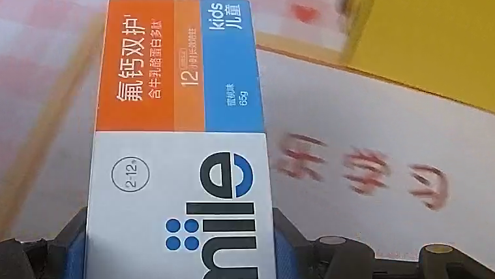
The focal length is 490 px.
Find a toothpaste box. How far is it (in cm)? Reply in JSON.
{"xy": [180, 273], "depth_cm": 11.1}
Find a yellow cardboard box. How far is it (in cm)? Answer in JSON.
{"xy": [460, 10], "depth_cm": 21.7}
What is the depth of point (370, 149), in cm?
25.0
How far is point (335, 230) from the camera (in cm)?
22.4
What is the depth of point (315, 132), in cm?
25.6
